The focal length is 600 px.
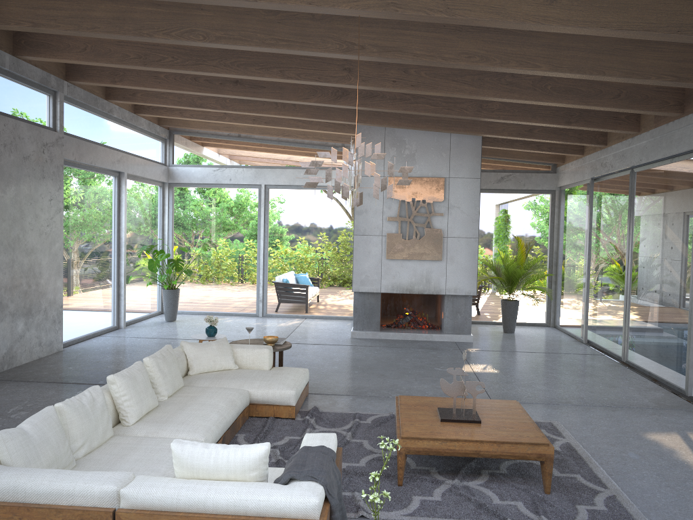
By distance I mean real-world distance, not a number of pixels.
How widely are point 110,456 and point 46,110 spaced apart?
5.93 m

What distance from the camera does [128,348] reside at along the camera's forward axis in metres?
8.65

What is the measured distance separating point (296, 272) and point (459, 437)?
8332 mm

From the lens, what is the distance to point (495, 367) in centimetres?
799

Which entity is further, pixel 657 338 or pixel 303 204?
pixel 303 204

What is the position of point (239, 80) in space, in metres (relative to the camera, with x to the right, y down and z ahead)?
(-1.46, -2.43, 8.15)

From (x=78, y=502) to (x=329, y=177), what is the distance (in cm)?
261

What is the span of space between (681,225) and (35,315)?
26.3 feet

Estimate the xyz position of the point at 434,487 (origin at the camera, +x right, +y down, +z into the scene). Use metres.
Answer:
(0.60, 1.55, 4.10)

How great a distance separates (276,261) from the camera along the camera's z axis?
12.2 meters

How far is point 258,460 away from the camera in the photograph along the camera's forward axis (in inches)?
115

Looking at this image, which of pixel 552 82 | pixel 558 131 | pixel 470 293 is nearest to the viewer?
pixel 552 82

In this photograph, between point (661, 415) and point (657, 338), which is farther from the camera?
point (657, 338)

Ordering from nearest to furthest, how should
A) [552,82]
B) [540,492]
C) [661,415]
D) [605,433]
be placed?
[540,492] < [605,433] < [661,415] < [552,82]

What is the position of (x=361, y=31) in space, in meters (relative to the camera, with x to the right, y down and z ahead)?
(0.14, -2.17, 5.69)

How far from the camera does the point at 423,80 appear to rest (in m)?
6.83

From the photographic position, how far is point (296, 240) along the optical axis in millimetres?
12155

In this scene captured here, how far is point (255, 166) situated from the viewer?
12107 millimetres

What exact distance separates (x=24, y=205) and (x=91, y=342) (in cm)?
252

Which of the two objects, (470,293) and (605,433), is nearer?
(605,433)

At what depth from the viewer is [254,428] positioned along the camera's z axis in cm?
522

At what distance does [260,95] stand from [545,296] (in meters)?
6.96

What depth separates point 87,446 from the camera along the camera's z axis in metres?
3.73
